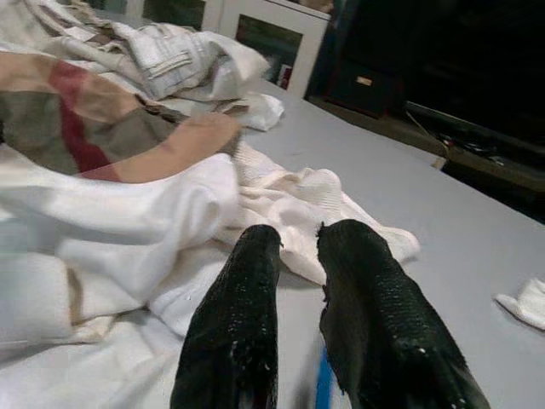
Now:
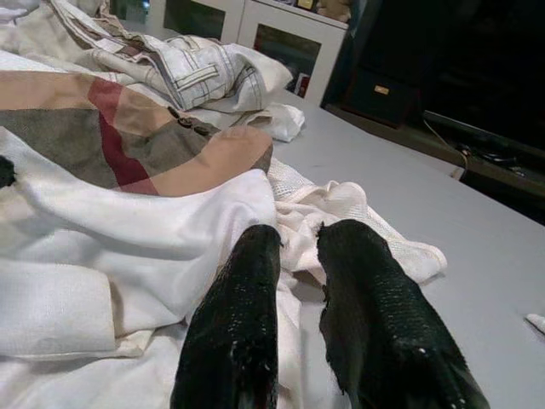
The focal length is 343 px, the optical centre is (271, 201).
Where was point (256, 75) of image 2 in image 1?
[230, 63]
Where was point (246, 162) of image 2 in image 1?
[212, 147]
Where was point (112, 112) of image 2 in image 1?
[74, 97]
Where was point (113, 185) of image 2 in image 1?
[73, 171]
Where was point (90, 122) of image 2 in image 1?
[50, 106]
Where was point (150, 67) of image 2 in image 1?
[121, 56]
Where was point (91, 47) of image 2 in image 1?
[60, 34]
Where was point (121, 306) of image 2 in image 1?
[80, 293]
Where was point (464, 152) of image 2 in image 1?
[445, 142]
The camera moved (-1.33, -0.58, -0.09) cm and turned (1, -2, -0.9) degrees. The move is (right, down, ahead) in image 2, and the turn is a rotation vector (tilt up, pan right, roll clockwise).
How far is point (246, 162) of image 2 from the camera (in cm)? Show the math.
Same point in image 1: (212, 147)
Lens distortion: small
Corrected for the turn = (212, 147) rotated by (-1, 2, 0.9) degrees = (225, 153)
Shift in x = 225 - 246 = -21 px
Pixels from centre = 225 - 271 = -46 px
Depth = (focal length × move right - pixels from centre × move ahead) / shift = (343 × (-1.33) - (-46) × (-0.09)) / (-21) = (-456.19 - 4.14) / (-21) = -460.33 / (-21) = 21.9 cm
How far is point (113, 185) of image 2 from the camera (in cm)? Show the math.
Same point in image 1: (73, 171)
Lens distortion: small
Corrected for the turn = (73, 171) rotated by (-1, 2, 0.9) degrees = (89, 175)
Shift in x = 89 - 113 = -24 px
Pixels from centre = 89 - 271 = -182 px
Depth = (focal length × move right - pixels from centre × move ahead) / shift = (343 × (-1.33) - (-182) × (-0.09)) / (-24) = (-456.19 - 16.38) / (-24) = -472.57 / (-24) = 19.7 cm
